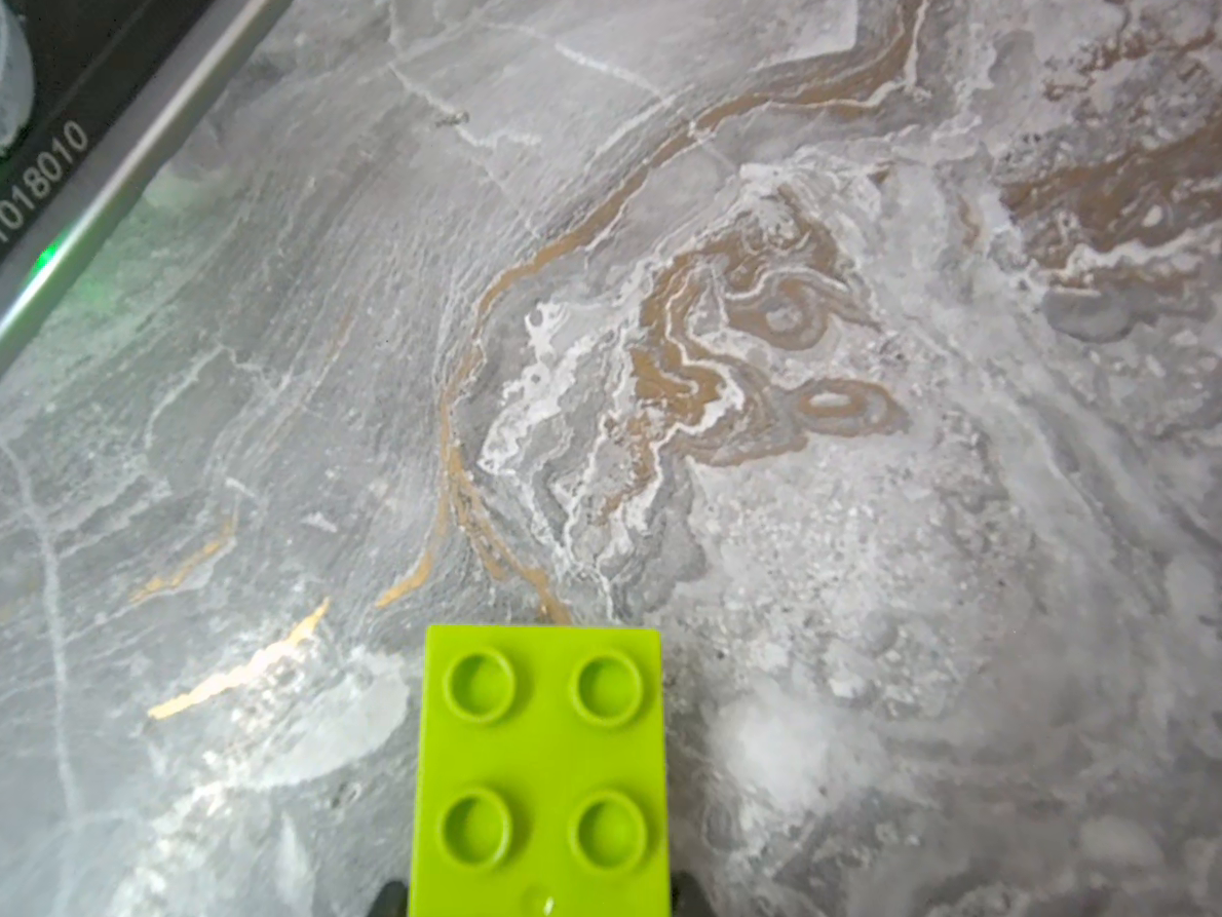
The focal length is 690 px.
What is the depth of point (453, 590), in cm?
11.2
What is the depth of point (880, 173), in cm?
13.0
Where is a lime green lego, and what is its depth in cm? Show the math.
Pixel: (540, 903)
Edge pixels: (409, 889), (669, 889)
Size in the image = 669 - 409 = 260 px
True size ≈ 3.0 cm
Distance from the camera = focal length × true size / size in the image = 690 × 3.0 / 260 = 8.0 cm
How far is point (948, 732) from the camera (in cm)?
10.3
